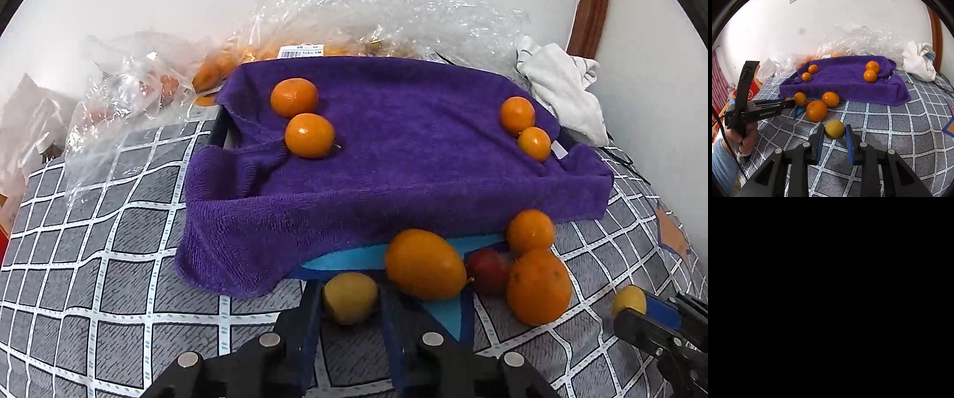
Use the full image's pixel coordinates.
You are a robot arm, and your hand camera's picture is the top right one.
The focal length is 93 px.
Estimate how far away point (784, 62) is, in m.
0.43
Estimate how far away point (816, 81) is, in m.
0.29
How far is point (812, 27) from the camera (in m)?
0.40
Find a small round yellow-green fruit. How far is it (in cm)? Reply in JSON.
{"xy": [835, 129], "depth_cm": 10.5}
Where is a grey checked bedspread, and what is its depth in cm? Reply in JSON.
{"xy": [893, 128], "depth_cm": 12.4}
